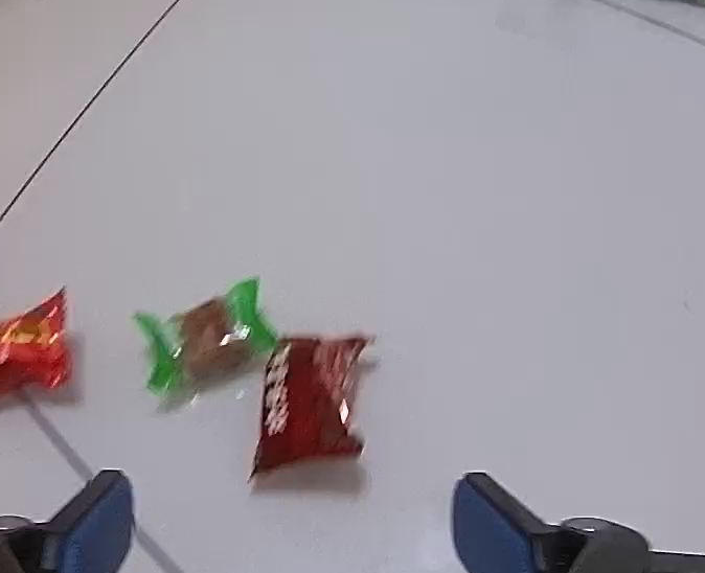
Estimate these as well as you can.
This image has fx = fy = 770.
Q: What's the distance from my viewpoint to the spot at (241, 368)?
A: Around 25.5 centimetres.
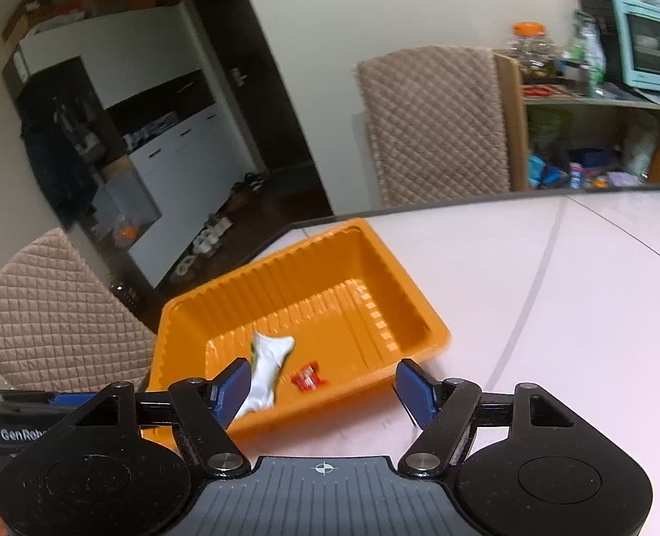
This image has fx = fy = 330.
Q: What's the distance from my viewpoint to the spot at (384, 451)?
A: Around 24.2 centimetres.
